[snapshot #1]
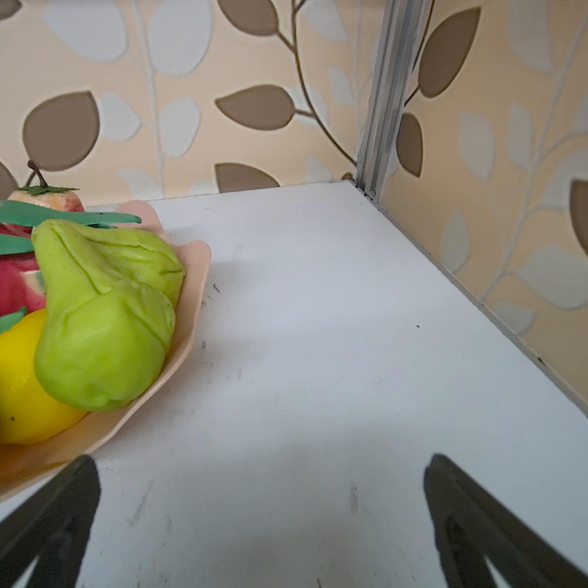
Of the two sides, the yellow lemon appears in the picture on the left.
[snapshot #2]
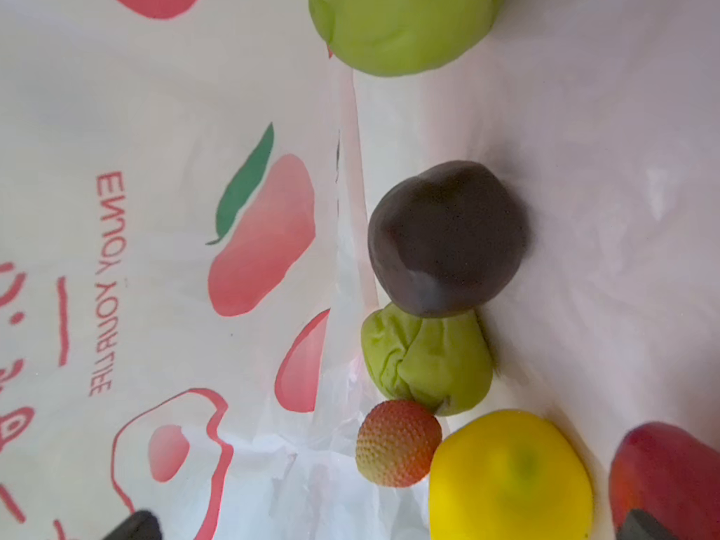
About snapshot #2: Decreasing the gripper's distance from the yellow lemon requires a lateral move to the right.
